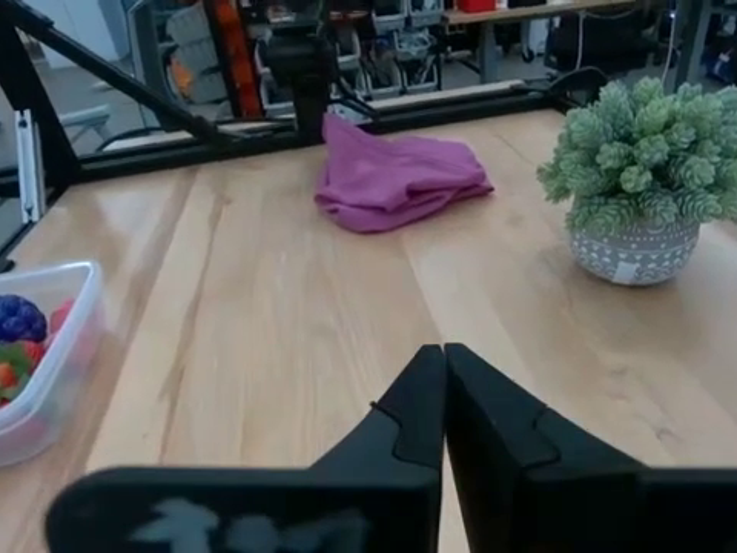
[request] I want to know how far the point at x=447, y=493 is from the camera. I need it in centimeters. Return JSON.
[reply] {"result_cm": 27.2}
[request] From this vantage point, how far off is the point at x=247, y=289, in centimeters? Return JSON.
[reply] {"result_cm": 45.6}
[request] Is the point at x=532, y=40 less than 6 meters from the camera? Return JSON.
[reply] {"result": true}
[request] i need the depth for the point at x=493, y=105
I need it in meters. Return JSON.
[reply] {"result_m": 0.778}
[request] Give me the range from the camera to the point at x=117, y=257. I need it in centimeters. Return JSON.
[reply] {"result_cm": 54.1}
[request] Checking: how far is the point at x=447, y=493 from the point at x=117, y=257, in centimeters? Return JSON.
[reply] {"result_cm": 43.2}
